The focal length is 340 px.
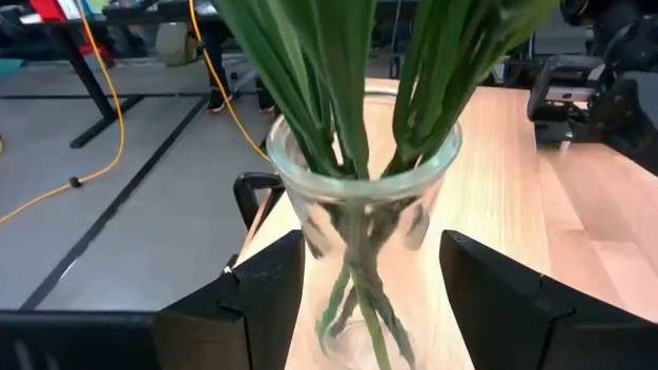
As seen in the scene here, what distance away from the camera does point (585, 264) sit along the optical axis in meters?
0.368

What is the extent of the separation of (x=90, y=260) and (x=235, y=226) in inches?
25.19

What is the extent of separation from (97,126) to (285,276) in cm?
276.1

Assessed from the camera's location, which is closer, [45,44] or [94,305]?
[94,305]

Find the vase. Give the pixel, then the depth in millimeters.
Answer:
[360, 239], 99 millimeters

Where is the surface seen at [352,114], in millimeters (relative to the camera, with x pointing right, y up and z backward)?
(5, 16, -76)

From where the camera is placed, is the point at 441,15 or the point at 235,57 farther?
the point at 235,57

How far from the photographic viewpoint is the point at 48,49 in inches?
120.26

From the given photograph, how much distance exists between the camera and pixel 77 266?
57.85 inches

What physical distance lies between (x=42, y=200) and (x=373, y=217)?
7.639 ft

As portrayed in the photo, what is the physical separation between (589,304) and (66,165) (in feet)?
8.418

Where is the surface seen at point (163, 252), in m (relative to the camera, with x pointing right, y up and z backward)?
(-0.727, -0.298, -1.490)

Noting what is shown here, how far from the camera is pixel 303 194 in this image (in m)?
0.093

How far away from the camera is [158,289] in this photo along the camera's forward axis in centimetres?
135.2

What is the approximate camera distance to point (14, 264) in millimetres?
1506

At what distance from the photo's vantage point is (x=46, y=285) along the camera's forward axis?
1.401 meters

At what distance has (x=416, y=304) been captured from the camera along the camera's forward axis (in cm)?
19.5

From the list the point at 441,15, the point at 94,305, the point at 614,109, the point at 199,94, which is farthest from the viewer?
the point at 199,94
